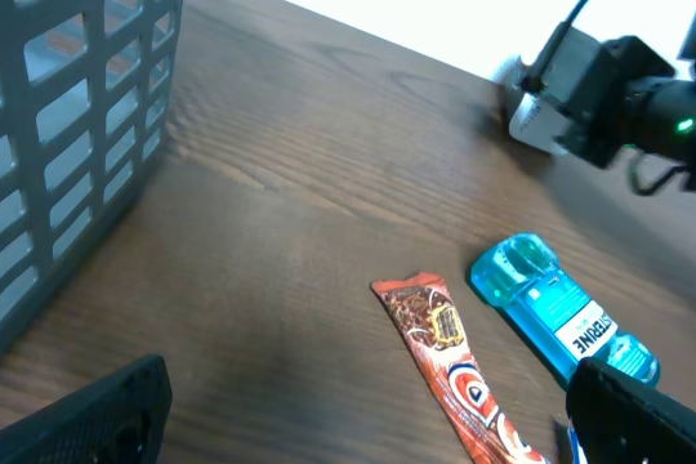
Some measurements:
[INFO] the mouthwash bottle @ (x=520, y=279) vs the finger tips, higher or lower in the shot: higher
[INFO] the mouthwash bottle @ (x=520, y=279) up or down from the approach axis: down
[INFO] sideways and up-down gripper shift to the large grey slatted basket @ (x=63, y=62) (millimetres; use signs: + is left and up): [+92, +63]
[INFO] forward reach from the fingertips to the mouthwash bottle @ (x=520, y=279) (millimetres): 177
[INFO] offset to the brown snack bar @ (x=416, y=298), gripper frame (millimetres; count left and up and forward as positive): [-33, -83, +152]
